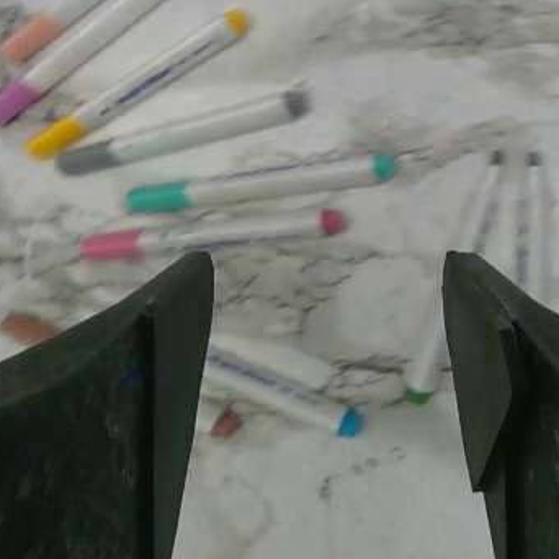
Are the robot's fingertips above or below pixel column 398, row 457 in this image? Above
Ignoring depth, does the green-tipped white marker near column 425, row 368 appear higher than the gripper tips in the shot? No
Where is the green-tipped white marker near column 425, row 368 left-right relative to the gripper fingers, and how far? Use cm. Right: 4 cm
